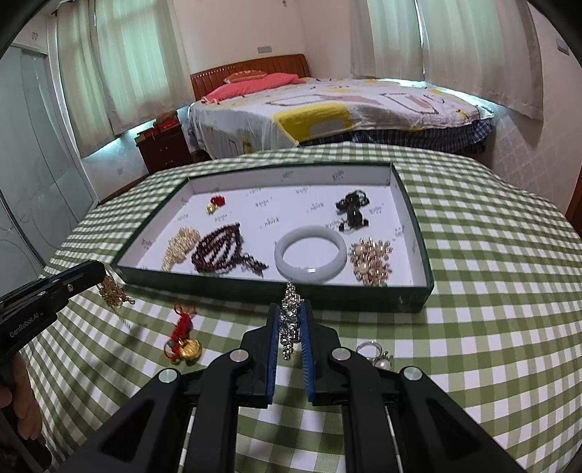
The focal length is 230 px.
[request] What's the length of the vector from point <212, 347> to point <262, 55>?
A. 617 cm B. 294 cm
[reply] B.
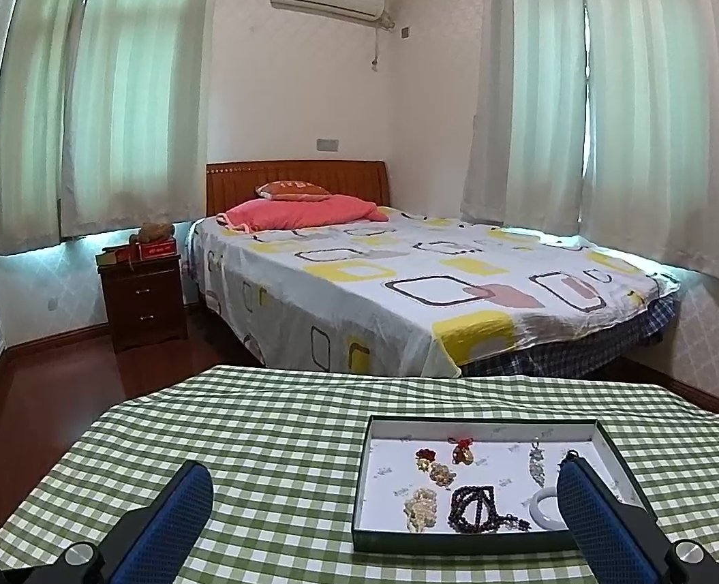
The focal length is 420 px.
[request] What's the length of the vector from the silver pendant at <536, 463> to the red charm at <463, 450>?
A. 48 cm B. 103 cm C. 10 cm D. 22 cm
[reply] C.
